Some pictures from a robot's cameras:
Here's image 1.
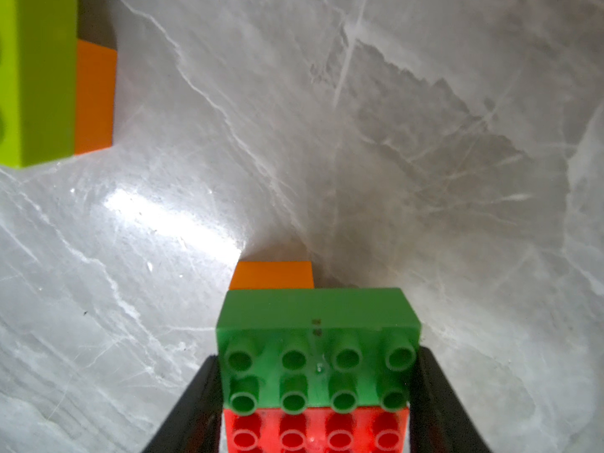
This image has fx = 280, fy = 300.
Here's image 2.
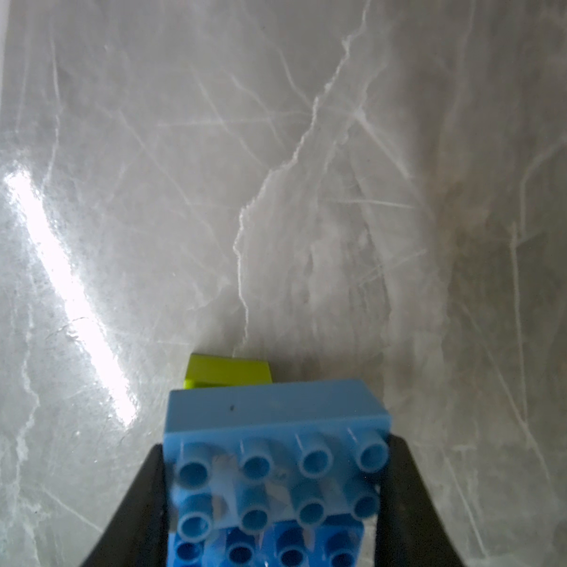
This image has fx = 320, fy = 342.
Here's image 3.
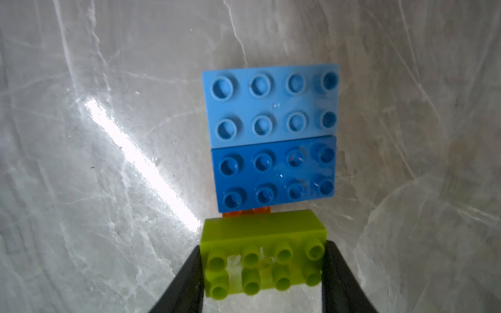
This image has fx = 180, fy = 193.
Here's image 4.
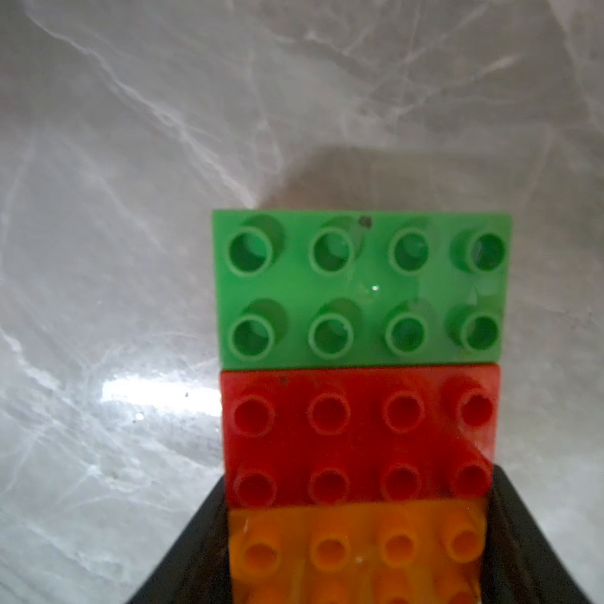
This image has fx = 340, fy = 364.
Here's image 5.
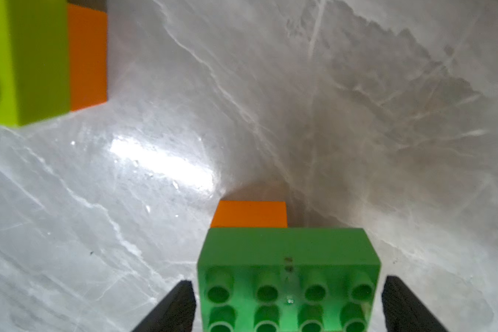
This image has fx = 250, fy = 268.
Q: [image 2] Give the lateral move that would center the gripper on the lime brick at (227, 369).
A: 5 millimetres to the left.
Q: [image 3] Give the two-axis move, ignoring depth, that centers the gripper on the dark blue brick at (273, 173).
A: 11 millimetres to the right, 42 millimetres up.
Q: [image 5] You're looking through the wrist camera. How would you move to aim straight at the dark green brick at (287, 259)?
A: 1 millimetre to the right, 19 millimetres up.
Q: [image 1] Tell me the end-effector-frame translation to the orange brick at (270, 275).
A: 10 millimetres to the left, 16 millimetres up, 27 millimetres forward.
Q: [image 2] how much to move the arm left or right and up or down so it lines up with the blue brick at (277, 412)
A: 10 millimetres to the right, 18 millimetres up.
